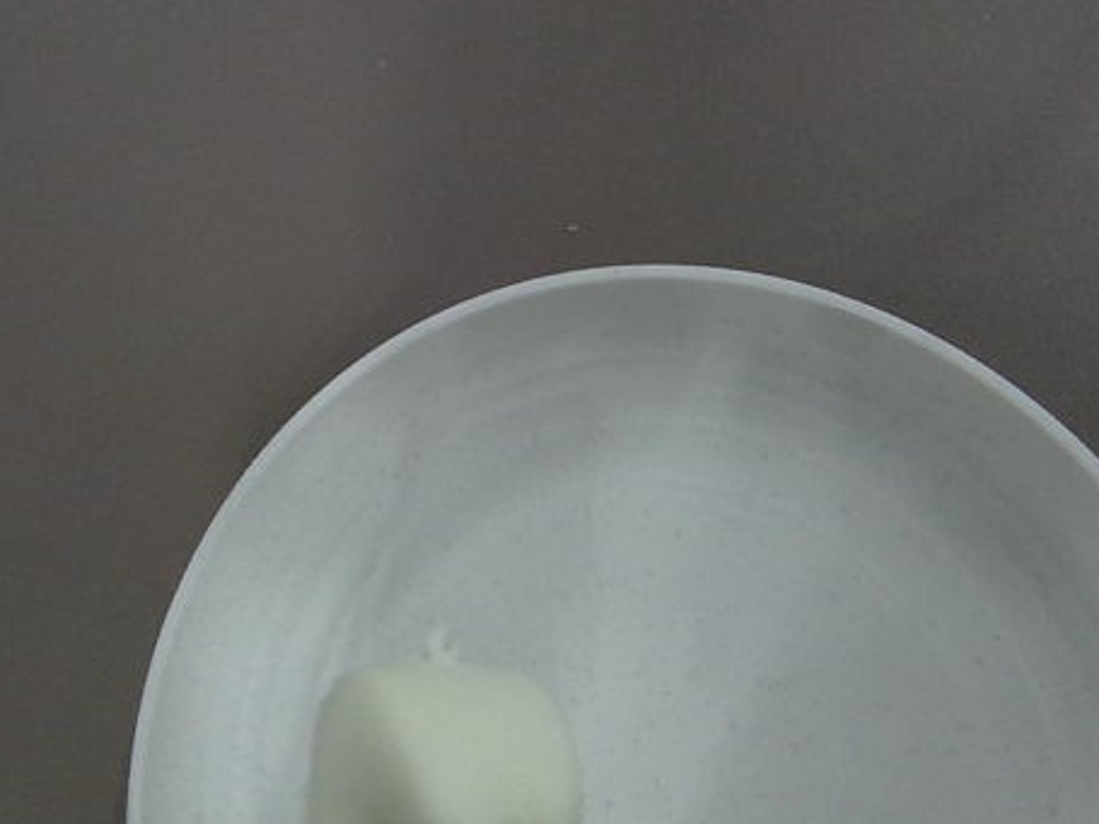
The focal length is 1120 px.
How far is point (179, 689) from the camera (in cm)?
22.8
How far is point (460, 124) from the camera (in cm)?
27.3
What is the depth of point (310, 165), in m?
0.281
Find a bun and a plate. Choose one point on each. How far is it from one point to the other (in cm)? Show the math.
Bun: pixel (445, 774), depth ≈ 21.5 cm
Plate: pixel (771, 511), depth ≈ 22.5 cm
Difference across the image ≈ 8.2 cm
Depth difference = 22.5 - 21.5 = 1.0 cm
Total distance = √(difference across the image² + depth difference²) = √(8.2² + 1.0²) = 8.3 cm
